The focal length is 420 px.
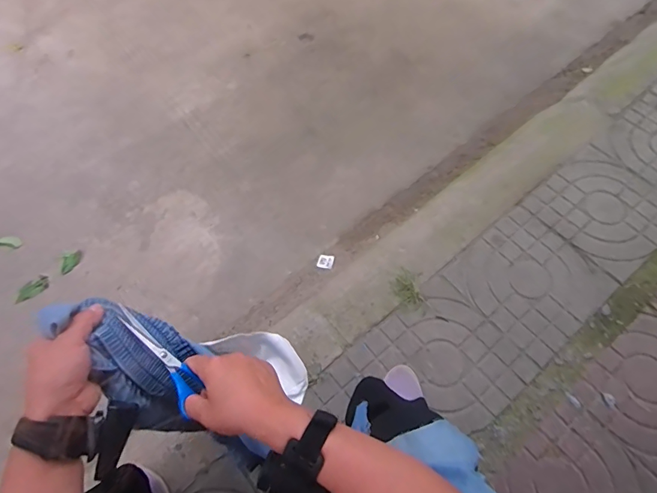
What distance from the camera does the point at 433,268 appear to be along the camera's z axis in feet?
3.297

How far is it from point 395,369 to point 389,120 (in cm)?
75.6

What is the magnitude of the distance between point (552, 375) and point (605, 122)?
73.1 cm

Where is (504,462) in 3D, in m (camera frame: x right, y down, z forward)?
(0.341, 0.419, 0.810)

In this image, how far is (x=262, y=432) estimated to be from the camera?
37.7 centimetres

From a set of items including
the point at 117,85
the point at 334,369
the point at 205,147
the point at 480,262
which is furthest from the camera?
the point at 117,85

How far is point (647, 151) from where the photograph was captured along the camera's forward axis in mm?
1109

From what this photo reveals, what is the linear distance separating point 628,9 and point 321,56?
43.86 inches

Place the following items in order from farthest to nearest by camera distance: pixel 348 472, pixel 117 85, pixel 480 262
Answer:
1. pixel 117 85
2. pixel 480 262
3. pixel 348 472

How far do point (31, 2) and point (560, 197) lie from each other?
1.972m

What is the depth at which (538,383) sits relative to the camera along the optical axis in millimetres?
876

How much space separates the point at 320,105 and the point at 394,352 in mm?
805

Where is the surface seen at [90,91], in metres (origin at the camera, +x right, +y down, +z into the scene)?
(-0.804, -0.524, 1.413)

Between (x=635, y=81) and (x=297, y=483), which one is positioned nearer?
(x=297, y=483)

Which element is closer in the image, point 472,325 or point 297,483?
point 297,483

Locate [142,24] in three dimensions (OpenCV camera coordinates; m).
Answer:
(-0.678, -0.810, 1.527)

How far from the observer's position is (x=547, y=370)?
0.888 meters

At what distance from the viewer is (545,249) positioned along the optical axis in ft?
3.200

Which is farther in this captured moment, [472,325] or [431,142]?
[431,142]

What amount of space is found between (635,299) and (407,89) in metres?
0.855

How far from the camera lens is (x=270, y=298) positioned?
105.1 centimetres

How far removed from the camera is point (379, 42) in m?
1.440

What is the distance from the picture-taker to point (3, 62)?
1460 millimetres
